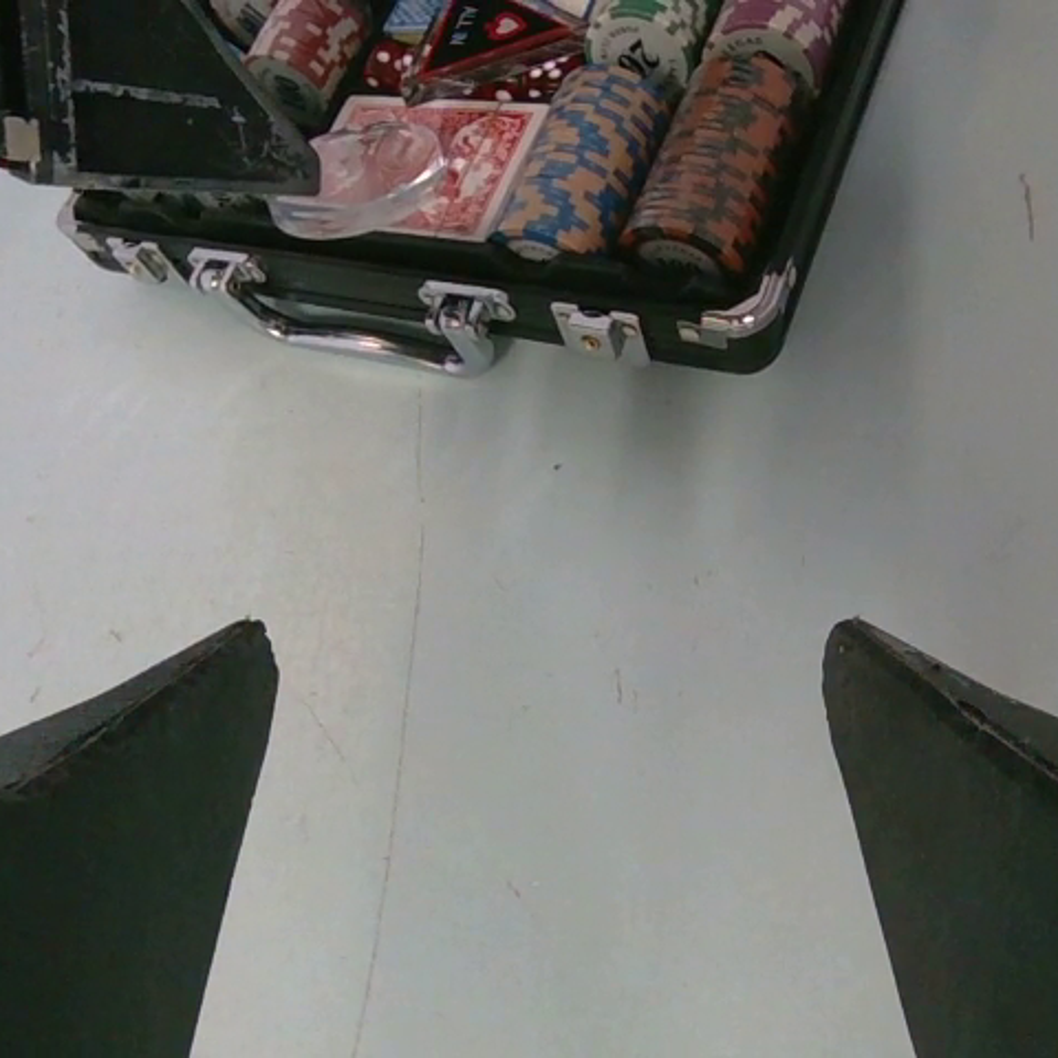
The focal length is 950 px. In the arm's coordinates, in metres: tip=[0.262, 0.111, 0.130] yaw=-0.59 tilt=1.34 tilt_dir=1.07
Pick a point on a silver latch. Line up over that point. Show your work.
Silver latch: at (596, 331)
Spot straight below the gripper: (703, 781)
Gap right in the picture ~ -0.015 m
Gap up in the picture ~ 0.123 m
Picture right, in the arm's axes = (cos(yaw), sin(yaw)) = (cos(-0.59), sin(-0.59)) = (0.831, -0.556)
Picture up, in the arm's axes = (-sin(yaw), cos(yaw)) = (0.556, 0.831)
Move = gap right * picture right + gap up * picture up = -0.015 * (0.831, -0.556) + 0.123 * (0.556, 0.831) = (0.056, 0.111) m
Goal = tip + move = (0.262, 0.111) + (0.056, 0.111) = (0.318, 0.222) m
Length of the move = sqrt(0.056**2 + 0.111**2) = 0.124 m
Lined up already (within 0.02 m)? 0.124 >= 0.02, so no
